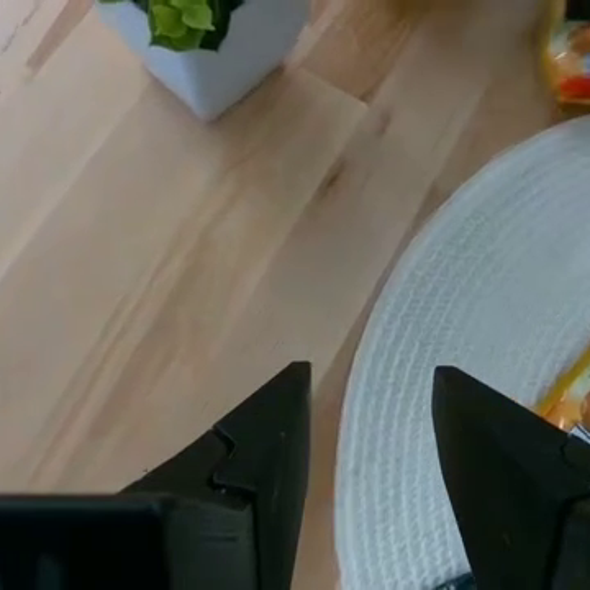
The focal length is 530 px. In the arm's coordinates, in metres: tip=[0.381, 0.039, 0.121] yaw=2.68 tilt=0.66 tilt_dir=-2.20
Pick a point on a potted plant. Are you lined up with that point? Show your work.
Potted plant: pixel (212, 43)
Where the gripper would land if it went straight down: (327, 427)
Offset right in the image ≈ -0.045 m
Offset up in the image ≈ 0.111 m
Image right, in the arm's axes = (cos(yaw), sin(yaw)) = (cos(2.68), sin(2.68)) = (-0.895, 0.445)
Image up, in the arm's axes = (-sin(yaw), cos(yaw)) = (-0.445, -0.895)
Move = offset right × image right + offset up × image up = -0.045 × (-0.895, 0.445) + 0.111 × (-0.445, -0.895) = (-0.009, -0.119) m
New position = tip + move = (0.381, 0.039) + (-0.009, -0.119) = (0.372, -0.080) m
Distance to move = √((-0.009)² + (-0.119)²) = 0.119 m
Lined up (within 0.02 m)? 0.119 ≥ 0.02, so no
